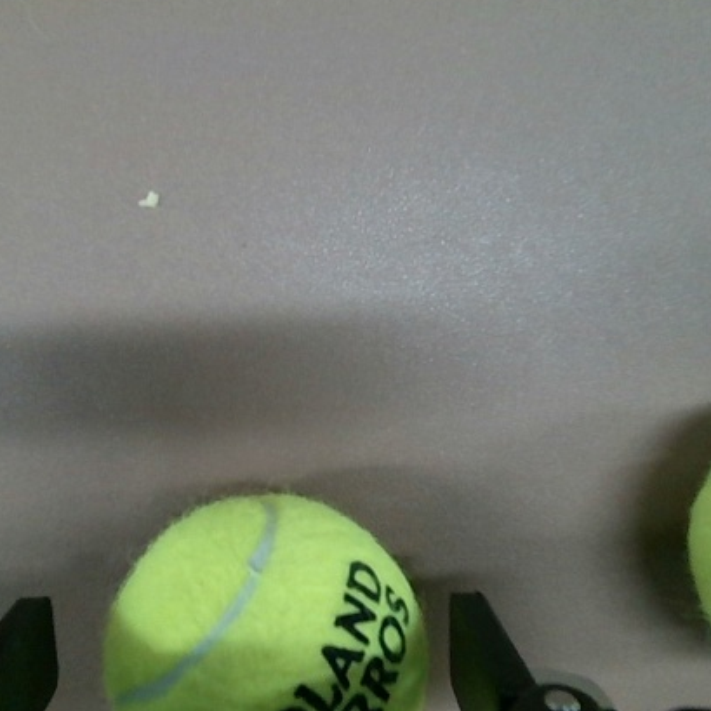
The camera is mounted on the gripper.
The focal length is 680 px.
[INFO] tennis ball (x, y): column 265, row 642
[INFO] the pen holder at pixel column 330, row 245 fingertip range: no pen holder in view
